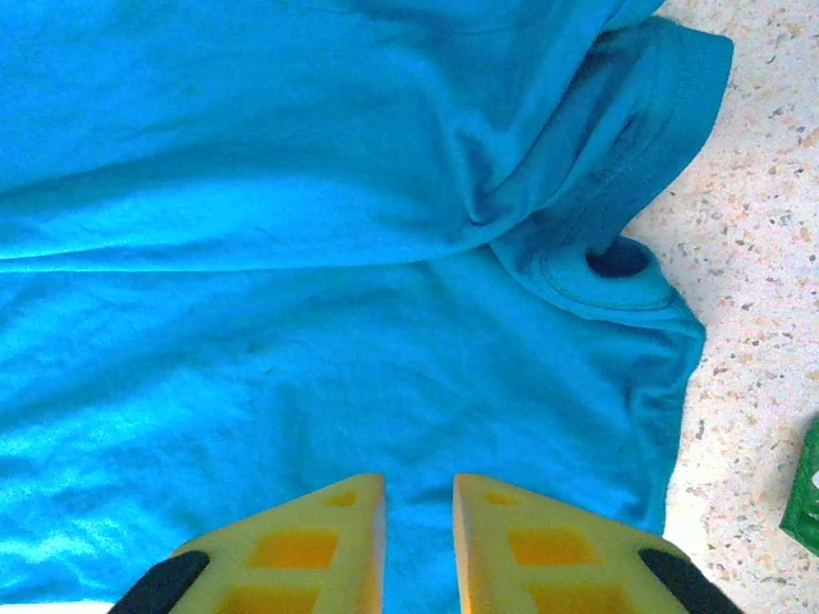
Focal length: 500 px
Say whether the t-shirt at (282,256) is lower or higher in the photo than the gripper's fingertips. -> Higher
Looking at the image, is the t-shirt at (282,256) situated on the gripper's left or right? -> Left
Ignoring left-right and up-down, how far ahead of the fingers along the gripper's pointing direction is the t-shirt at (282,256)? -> 13.9 cm
